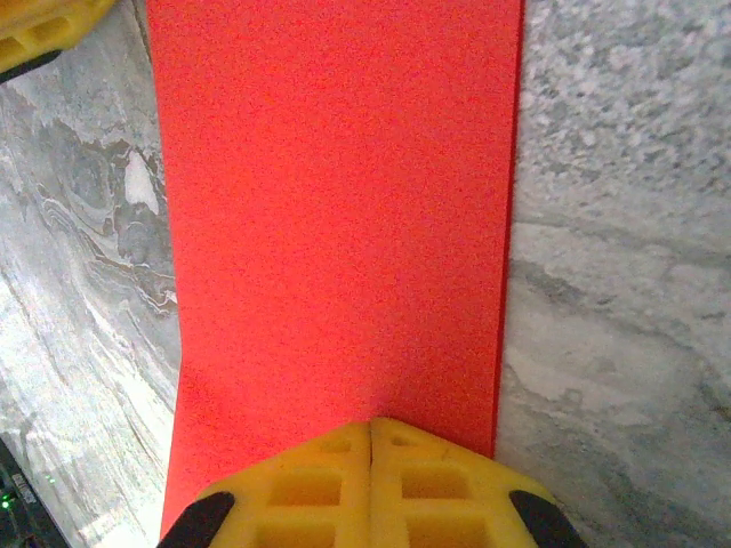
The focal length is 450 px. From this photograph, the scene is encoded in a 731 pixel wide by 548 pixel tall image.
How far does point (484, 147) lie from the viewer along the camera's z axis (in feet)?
0.217

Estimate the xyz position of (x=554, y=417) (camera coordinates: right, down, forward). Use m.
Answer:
(0.029, 0.022, 0.069)

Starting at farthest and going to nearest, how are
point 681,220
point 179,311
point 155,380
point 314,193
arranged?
point 155,380 > point 179,311 > point 314,193 > point 681,220

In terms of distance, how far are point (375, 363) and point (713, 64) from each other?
6.8 centimetres

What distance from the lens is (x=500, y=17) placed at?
6.1 centimetres

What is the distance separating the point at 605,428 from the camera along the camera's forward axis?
0.064 meters

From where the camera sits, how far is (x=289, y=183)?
0.094 m

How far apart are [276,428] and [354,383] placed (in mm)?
35

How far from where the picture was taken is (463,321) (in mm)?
75

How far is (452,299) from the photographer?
0.246 feet

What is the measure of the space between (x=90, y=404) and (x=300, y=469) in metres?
0.201

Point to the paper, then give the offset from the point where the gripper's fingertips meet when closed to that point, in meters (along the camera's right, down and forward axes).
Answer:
[336,206], offset (-0.007, -0.049, -0.006)

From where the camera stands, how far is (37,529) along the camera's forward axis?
0.363 m

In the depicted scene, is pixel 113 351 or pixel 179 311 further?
pixel 113 351

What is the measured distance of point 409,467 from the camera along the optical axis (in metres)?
0.071

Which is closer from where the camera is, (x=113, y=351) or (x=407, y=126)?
(x=407, y=126)

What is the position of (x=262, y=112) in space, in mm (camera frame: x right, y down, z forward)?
(-22, -35, 95)

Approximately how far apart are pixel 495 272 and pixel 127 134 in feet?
0.405
